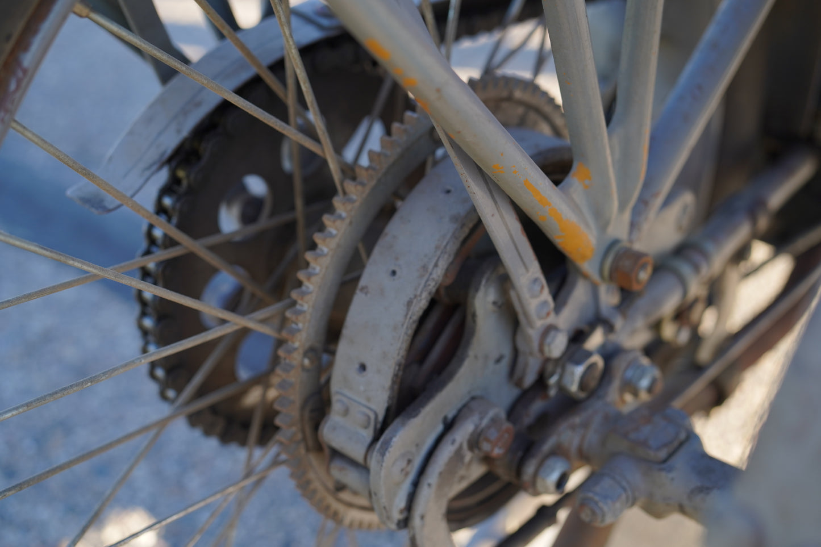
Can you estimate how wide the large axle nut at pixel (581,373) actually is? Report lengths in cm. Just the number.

2.4

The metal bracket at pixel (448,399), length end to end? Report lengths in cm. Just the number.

12.1

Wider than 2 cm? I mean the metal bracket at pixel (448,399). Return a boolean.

True

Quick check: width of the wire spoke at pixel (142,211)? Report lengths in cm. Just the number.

0.4

